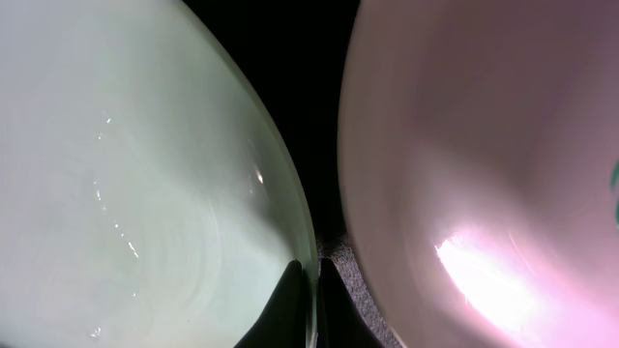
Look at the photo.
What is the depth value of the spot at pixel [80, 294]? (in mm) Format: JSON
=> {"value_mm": 138}
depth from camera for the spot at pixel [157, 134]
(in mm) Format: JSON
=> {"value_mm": 99}
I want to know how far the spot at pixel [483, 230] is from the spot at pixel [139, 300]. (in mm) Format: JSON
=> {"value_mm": 133}
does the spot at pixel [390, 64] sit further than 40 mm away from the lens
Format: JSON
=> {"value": true}
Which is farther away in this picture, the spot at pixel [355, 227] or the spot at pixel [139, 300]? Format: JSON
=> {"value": "spot at pixel [139, 300]"}
